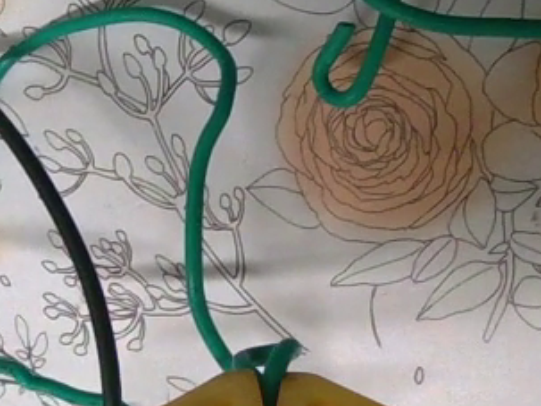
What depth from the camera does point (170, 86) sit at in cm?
14.0

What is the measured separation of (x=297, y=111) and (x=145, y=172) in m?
0.035

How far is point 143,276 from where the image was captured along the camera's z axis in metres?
0.150

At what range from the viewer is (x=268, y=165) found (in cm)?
13.7

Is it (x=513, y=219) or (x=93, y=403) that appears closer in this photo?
(x=513, y=219)

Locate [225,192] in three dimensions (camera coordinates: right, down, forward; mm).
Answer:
(-9, -2, 141)

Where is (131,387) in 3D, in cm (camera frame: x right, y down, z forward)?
(-3.1, 4.0, 15.6)

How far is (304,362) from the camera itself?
143 millimetres

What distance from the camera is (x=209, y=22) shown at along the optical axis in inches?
5.34

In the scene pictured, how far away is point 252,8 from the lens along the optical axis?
13.2cm

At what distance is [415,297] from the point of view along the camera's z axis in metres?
0.133

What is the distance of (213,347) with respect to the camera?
0.142 metres

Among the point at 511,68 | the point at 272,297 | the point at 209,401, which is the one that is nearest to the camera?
the point at 209,401

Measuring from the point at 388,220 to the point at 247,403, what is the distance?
0.192ft

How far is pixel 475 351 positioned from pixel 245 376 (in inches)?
2.32

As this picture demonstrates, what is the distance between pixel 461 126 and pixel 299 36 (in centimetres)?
3.4

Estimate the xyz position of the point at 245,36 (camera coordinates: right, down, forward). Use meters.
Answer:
(-0.005, -0.032, 0.134)

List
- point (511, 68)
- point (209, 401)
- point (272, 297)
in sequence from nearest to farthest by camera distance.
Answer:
point (209, 401) → point (511, 68) → point (272, 297)

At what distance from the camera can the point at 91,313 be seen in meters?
0.144

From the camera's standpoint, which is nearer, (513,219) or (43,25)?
(513,219)

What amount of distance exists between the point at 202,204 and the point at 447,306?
0.169ft

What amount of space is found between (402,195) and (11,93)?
88mm
